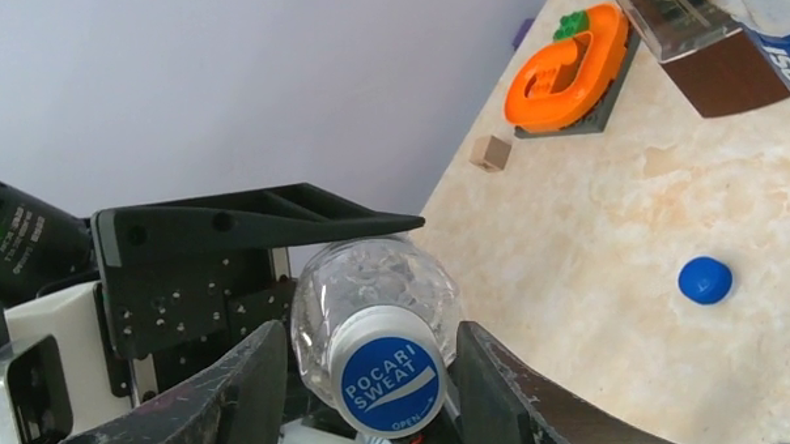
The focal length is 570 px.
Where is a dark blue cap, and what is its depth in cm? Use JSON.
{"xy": [704, 278], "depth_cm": 35.8}
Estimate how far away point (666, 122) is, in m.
0.456
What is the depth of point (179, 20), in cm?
65.8
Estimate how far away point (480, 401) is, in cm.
11.0
